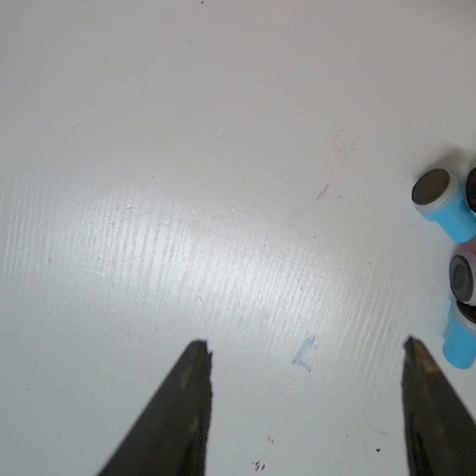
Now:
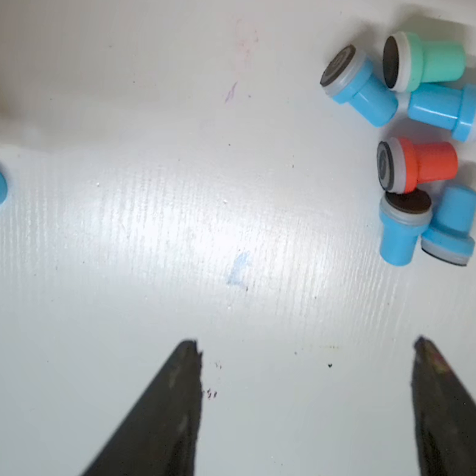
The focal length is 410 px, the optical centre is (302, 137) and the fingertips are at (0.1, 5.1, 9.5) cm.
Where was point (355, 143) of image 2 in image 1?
[430, 251]
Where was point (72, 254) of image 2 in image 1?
[146, 320]
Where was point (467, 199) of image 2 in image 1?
out of view
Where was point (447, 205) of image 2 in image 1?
out of view
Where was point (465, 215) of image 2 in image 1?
out of view
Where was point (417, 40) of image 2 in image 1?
out of view
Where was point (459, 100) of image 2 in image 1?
out of view
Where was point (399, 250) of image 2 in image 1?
[462, 354]
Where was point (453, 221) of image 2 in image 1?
out of view
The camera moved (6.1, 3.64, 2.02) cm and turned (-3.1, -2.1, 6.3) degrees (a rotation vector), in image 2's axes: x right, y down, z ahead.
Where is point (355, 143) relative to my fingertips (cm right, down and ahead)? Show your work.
Same point in image 1: (430, 251)
Lens distortion: small
With the camera's turn undone = (430, 251) rotated by (3.1, 2.1, -6.3) degrees = (456, 213)
Parallax in x = 456 - 355 = 101 px
Pixels from centre = 456 - 302 = 154 px
Depth = (focal length * move right - pixels from centre * move ahead) / parallax = (410 * 6.1 - 154 * 2.02) / 101 = (2501 - 311.08) / 101 = 2189.92 / 101 = 21.7 cm
Right of the camera = (x - centre x) * depth / focal length = (355 - 302) * 21.7 / 410 = 2.8 cm
Down from the camera = (y - centre y) * depth / focal length = (143 - 137) * 21.7 / 410 = 0.3 cm
From the fingertips = (right, down, depth) - fingertips = (2.8, 0.3, 21.7) - (0.1, 5.1, 9.5) = (2.7, -4.8, 12.2) cm
Would the fingertips close on that exact spot? no
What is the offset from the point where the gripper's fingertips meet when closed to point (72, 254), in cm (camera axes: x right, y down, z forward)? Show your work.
Same point in image 1: (146, 320)
Lens distortion: small
With the camera's turn undone = (146, 320) rotated by (3.1, 2.1, -6.3) degrees = (185, 307)
Parallax in x = 185 - 72 = 113 px
Pixels from centre = 185 - 302 = -117 px
Depth = (focal length * move right - pixels from centre * move ahead) / parallax = (410 * 6.1 - (-117) * 2.02) / 113 = (2501 - (-236.34)) / 113 = 2737.34 / 113 = 24.2 cm
Right of the camera ≈ -13.7 cm
Down from the camera ≈ 6.5 cm
From the fingertips = (right, down, depth) - fingertips = (-13.7, 6.5, 24.2) - (0.1, 5.1, 9.5) = (-13.8, 1.4, 14.7) cm
Would the fingertips close on that exact spot? no
